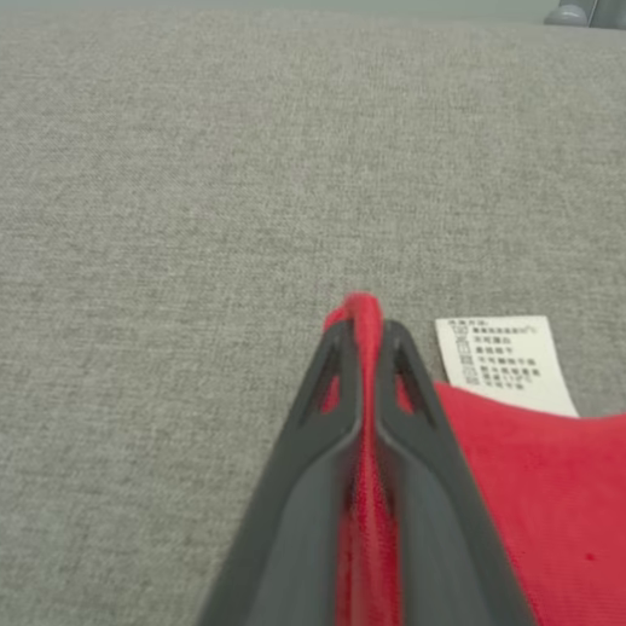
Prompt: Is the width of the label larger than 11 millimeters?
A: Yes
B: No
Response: A

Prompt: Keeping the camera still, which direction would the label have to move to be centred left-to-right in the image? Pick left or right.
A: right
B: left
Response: B

